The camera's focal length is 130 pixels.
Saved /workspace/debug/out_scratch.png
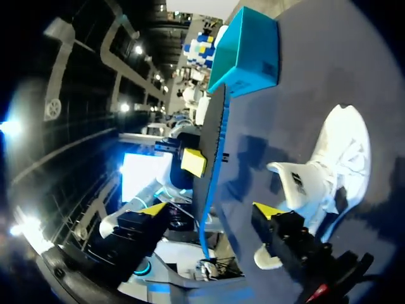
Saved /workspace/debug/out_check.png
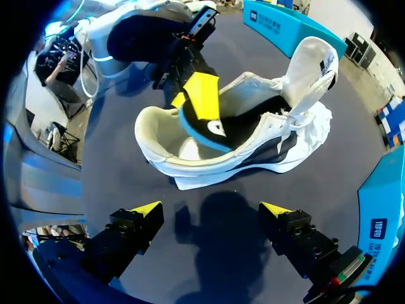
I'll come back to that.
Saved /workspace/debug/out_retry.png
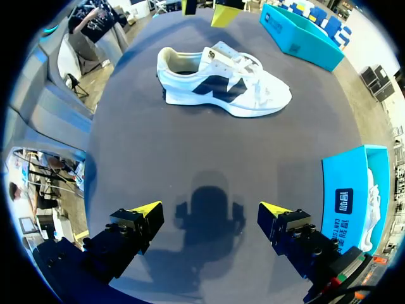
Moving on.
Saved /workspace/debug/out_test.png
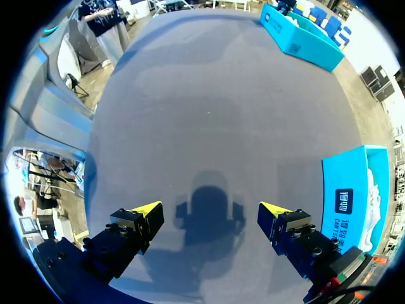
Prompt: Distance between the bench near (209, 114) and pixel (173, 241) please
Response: ~0.28 metres

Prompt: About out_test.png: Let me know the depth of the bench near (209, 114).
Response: ~0.28 metres

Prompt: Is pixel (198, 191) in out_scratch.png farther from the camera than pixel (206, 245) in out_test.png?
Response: no

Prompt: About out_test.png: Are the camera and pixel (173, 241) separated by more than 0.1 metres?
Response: yes

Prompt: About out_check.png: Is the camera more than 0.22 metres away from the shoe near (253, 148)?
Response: no

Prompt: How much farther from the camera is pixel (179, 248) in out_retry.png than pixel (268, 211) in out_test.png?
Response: 0.13 metres

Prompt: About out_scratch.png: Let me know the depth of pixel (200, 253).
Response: ~2.58 metres

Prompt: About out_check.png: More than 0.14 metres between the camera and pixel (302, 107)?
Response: no

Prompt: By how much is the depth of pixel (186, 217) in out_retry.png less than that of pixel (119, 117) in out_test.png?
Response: 0.04 metres

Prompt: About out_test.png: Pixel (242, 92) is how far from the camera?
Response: ~0.29 metres

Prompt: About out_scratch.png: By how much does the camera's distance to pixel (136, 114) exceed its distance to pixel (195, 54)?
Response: ~2.98 metres

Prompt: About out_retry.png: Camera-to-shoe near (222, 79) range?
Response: ~0.20 metres

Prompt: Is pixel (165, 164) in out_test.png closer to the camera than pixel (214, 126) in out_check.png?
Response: no

